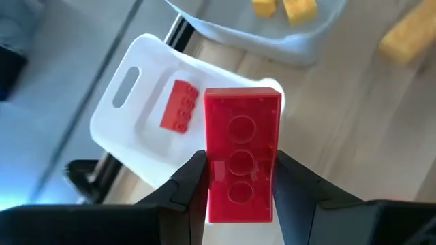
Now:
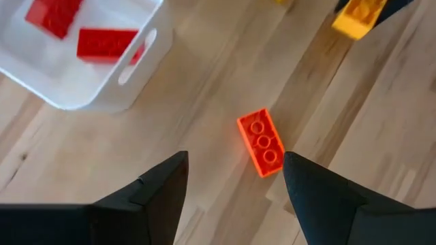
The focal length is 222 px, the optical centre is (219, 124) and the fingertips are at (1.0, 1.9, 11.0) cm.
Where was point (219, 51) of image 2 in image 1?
[335, 128]
